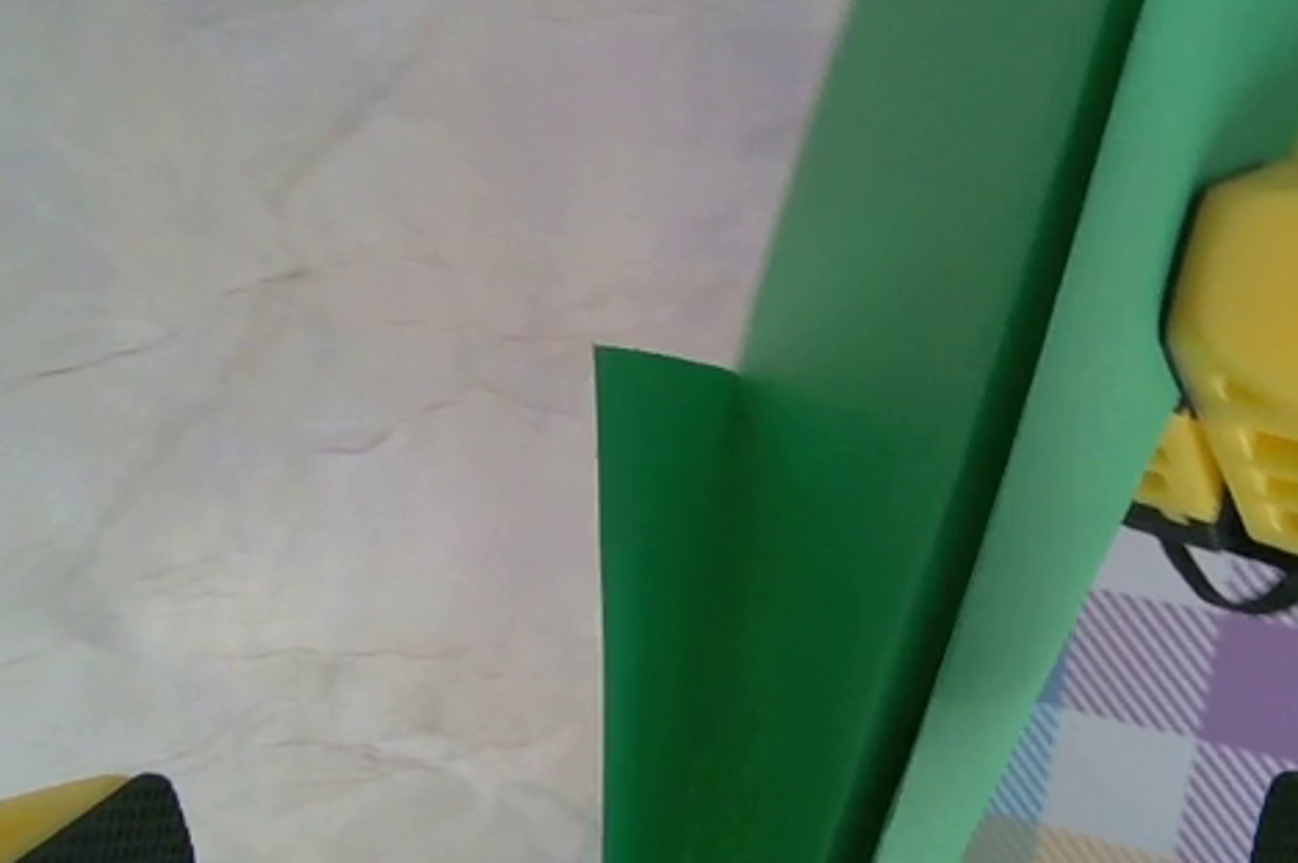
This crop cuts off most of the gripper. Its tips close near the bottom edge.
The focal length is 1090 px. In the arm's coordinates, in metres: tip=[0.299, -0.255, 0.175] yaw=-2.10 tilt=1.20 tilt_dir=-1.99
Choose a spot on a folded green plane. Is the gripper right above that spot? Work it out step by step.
Folded green plane: pixel (945, 305)
Where the gripper would land: left of the picture
Offset right in the picture ~ 0.026 m
Offset up in the picture ~ 0.042 m
Picture right, in the arm's axes = (cos(yaw), sin(yaw)) = (cos(-2.10), sin(-2.10)) = (-0.505, -0.863)
Picture up, in the arm's axes = (-sin(yaw), cos(yaw)) = (0.863, -0.505)
Move = offset right * picture right + offset up * picture up = 0.026 * (-0.505, -0.863) + 0.042 * (0.863, -0.505) = (0.023, -0.044) m
Target = tip + move = (0.299, -0.255) + (0.023, -0.044) = (0.322, -0.299) m
Distance to move = sqrt(0.023**2 + (-0.044)**2) = 0.050 m
Lined up (within 0.02 m)? 0.050 >= 0.02, so no
